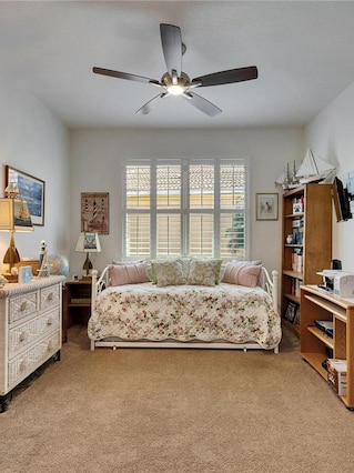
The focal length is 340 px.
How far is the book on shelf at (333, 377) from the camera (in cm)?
247.7
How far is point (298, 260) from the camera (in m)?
4.32
